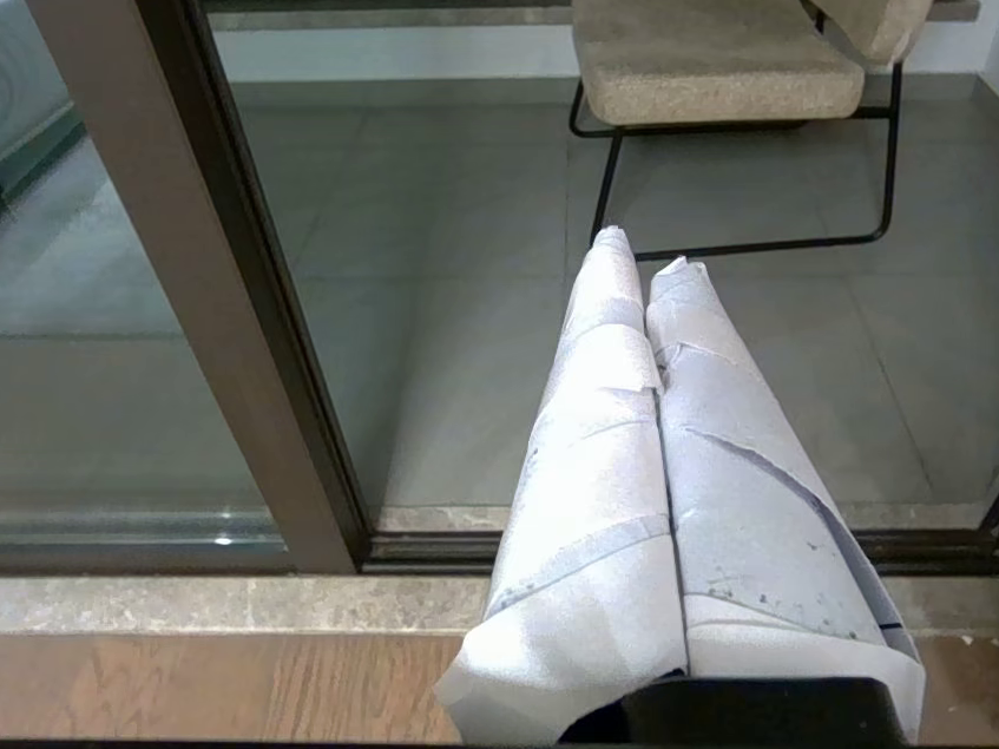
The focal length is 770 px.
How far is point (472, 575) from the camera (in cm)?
108.4
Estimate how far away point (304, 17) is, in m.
2.082
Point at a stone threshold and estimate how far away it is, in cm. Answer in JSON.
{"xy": [64, 604], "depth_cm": 104.4}
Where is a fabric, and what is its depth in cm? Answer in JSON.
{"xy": [698, 50], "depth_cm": 148.9}
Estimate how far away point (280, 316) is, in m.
0.799
